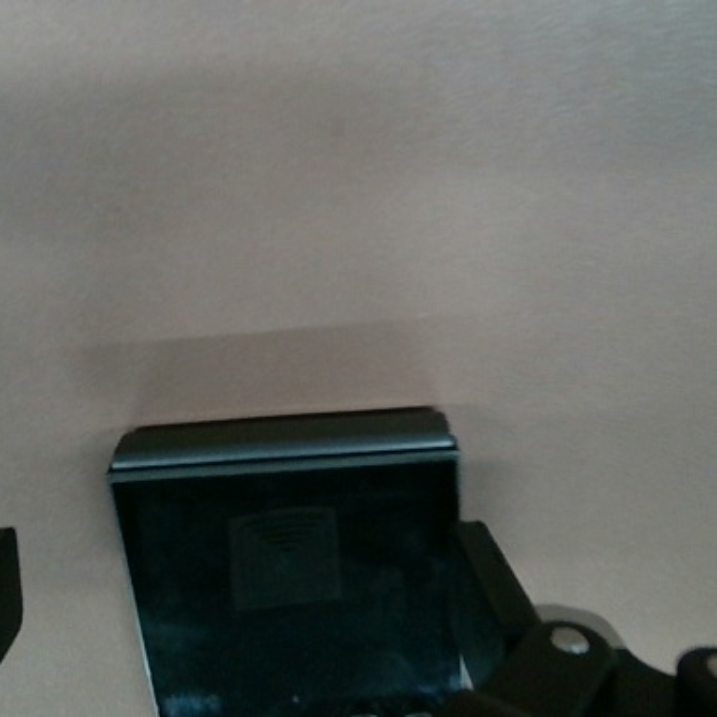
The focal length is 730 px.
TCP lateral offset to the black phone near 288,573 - Right 1.2 centimeters.
